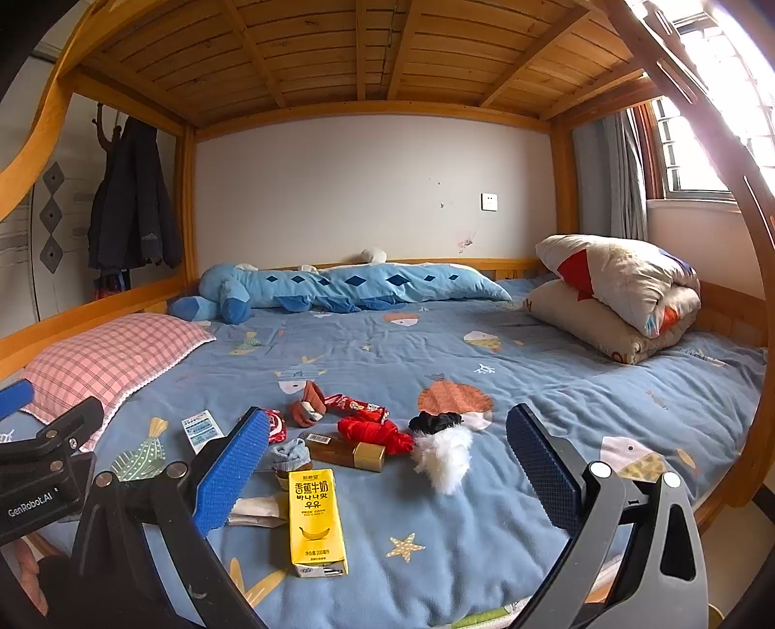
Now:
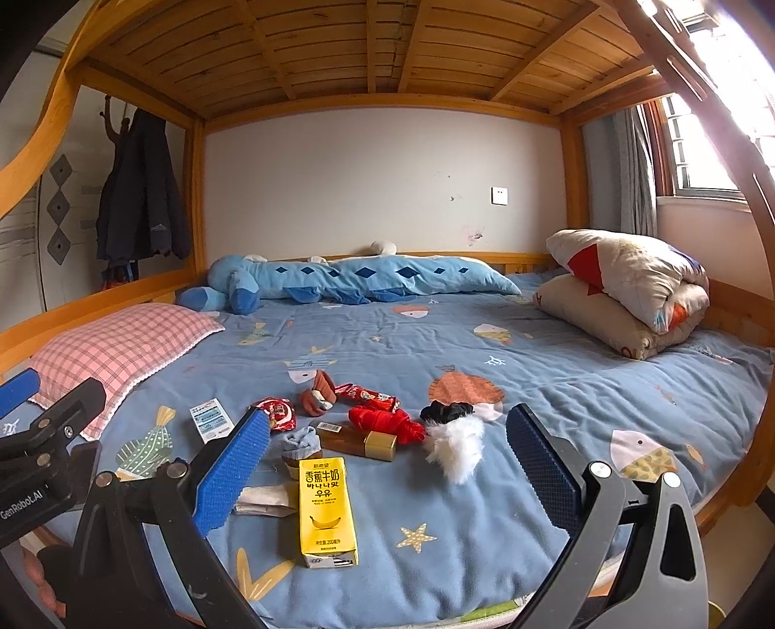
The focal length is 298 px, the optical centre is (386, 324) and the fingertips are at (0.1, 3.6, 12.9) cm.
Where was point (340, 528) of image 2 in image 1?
[329, 539]
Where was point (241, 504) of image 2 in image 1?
[233, 515]
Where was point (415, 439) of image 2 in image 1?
[403, 450]
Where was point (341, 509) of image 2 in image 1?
[330, 520]
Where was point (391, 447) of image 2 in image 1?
[379, 458]
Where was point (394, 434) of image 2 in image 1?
[382, 445]
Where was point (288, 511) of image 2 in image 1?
[279, 522]
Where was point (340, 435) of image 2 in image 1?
[330, 446]
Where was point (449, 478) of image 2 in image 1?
[437, 489]
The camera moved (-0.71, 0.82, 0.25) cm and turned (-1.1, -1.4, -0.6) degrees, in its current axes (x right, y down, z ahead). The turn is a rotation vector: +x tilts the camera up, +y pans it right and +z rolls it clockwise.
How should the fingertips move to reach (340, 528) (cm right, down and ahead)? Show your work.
In image 1: (329, 539)
Lens distortion: too large to triangulate
Depth ≈ 21.4 cm
Right of the camera ≈ -4.1 cm
Down from the camera ≈ 17.9 cm
From the fingertips = (right, down, depth) − fingertips = (-4.1, 17.9, 21.4) − (0.1, 3.6, 12.9) = (-4.2, 14.3, 8.5) cm
Would closing now pinch that exact spot? no
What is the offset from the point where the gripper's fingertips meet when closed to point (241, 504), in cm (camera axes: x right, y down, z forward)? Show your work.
In image 1: (233, 515)
Lens distortion: too large to triangulate
Depth ≈ 25.0 cm
Right of the camera ≈ -15.7 cm
Down from the camera ≈ 19.4 cm
From the fingertips = (right, down, depth) − fingertips = (-15.7, 19.4, 25.0) − (0.1, 3.6, 12.9) = (-15.8, 15.8, 12.1) cm
Would closing now pinch that exact spot? no
